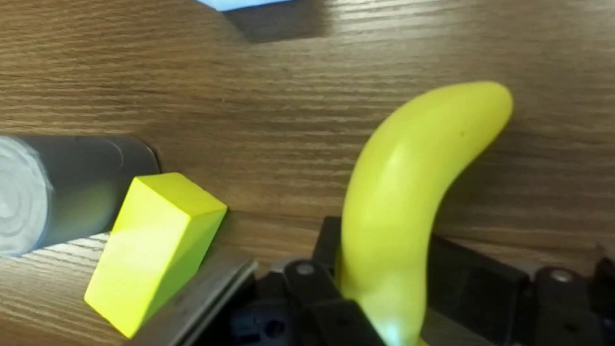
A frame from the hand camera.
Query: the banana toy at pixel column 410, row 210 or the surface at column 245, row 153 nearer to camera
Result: From the camera's viewpoint, the closer of the banana toy at pixel column 410, row 210 and the surface at column 245, row 153 is the banana toy at pixel column 410, row 210.
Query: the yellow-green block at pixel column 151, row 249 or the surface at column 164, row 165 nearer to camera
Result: From the camera's viewpoint, the closer of the yellow-green block at pixel column 151, row 249 and the surface at column 164, row 165 is the yellow-green block at pixel column 151, row 249.
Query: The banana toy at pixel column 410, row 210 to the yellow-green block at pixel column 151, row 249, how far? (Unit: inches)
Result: The vector from the banana toy at pixel column 410, row 210 to the yellow-green block at pixel column 151, row 249 has a length of 4.1 inches.
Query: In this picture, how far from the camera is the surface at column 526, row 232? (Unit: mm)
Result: From where the picture was taken, the surface at column 526, row 232 is about 167 millimetres away.
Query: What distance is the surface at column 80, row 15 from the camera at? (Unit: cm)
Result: Relative to the camera, the surface at column 80, row 15 sits at a depth of 23.7 centimetres.
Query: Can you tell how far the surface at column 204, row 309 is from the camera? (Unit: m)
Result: The distance from the camera to the surface at column 204, row 309 is 0.108 metres.
